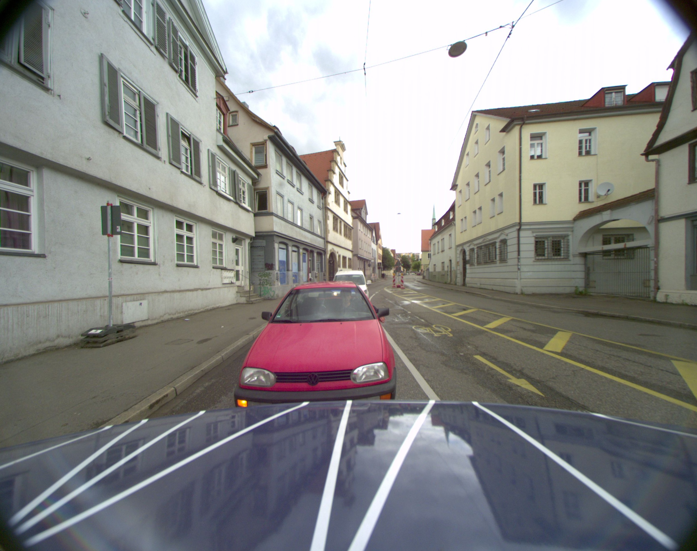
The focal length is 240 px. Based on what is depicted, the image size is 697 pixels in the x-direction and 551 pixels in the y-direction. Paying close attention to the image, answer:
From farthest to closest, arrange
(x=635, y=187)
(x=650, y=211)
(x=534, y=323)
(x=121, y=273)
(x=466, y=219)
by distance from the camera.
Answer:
(x=466, y=219)
(x=635, y=187)
(x=650, y=211)
(x=534, y=323)
(x=121, y=273)

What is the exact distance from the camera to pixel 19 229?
4553 mm

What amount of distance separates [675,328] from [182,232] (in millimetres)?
15437

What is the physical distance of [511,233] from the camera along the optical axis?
16.3m

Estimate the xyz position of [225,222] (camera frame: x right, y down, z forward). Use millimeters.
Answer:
(-5432, -2427, 10689)

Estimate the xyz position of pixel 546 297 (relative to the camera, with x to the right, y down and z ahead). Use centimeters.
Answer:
(1163, 112, 1449)

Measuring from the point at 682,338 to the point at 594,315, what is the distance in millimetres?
3177

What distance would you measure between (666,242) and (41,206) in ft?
65.2

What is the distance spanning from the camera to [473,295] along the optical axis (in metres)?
17.4

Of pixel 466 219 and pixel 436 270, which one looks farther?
pixel 436 270

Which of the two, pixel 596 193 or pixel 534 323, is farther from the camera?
pixel 596 193

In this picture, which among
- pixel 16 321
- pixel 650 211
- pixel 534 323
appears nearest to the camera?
pixel 16 321

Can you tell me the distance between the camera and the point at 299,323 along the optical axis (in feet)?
14.2

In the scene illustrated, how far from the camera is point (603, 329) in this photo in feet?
23.0

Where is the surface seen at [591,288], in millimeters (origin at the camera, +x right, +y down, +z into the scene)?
(14768, 594, 14985)

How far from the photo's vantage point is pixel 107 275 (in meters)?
5.82

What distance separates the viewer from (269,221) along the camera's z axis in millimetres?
14090

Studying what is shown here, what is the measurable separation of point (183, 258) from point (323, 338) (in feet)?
26.3

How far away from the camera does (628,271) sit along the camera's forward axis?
1482cm

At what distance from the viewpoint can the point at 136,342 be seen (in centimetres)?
578

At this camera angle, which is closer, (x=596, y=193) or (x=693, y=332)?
(x=693, y=332)

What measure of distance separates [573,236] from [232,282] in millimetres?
19907

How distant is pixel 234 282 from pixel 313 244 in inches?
380
